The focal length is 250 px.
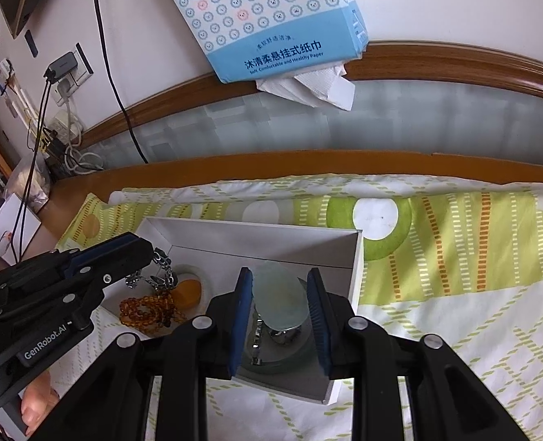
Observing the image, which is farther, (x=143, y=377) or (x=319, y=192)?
(x=319, y=192)

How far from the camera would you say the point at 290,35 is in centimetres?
17.1

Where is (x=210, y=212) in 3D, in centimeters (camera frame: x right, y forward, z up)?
(-5.9, 24.0, 0.8)

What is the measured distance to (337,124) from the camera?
1.038 ft

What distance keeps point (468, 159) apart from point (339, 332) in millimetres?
241

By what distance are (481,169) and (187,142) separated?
444mm

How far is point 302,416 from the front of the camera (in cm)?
11.4

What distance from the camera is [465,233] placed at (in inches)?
5.46

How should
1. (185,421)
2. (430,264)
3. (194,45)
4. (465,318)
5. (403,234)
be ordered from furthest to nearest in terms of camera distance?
1. (194,45)
2. (403,234)
3. (430,264)
4. (465,318)
5. (185,421)

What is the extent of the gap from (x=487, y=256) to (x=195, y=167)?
356 millimetres

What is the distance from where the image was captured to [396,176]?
0.191 meters

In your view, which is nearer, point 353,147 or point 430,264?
point 430,264

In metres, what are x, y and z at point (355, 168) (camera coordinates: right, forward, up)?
(0.085, 0.240, 0.052)

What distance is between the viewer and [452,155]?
0.685 ft

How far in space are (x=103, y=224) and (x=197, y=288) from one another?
212 mm

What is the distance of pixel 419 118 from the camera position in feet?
0.860

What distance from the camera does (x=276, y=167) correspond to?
0.924 ft

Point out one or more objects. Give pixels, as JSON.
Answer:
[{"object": "pale green oval stone", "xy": [278, 293]}]
